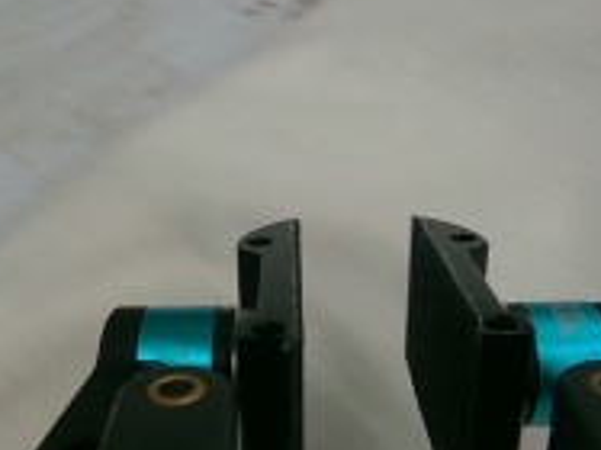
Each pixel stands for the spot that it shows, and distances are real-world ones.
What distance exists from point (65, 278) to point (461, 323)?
106mm

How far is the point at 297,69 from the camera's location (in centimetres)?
20.4

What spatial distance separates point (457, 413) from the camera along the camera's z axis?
8.4 cm

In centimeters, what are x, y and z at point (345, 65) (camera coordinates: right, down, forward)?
(1.3, -4.5, 20.5)

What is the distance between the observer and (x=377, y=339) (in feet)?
0.492

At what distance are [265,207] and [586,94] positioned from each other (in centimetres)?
9.5

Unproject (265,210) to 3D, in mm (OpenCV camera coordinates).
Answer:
(-9, -3, 172)

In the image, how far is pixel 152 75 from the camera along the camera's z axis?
20.4 cm

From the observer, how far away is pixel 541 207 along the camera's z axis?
0.565ft

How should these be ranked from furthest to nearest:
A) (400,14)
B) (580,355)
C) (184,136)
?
(400,14)
(184,136)
(580,355)

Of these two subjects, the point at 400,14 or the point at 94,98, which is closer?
the point at 94,98

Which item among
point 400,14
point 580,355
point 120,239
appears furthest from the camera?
point 400,14

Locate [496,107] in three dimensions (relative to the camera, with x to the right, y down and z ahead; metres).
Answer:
(0.053, -0.031, 0.194)

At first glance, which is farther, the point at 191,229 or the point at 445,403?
the point at 191,229

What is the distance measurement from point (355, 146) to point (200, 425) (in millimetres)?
129

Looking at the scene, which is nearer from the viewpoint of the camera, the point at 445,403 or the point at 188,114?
the point at 445,403

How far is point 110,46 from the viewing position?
0.212 metres

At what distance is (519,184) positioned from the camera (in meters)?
0.177

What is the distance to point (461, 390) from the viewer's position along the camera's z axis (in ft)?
0.274

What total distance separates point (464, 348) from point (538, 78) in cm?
13.8

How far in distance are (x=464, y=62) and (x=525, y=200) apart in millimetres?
51

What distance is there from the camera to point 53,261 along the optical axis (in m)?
0.164

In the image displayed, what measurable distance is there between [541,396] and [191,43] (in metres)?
0.163
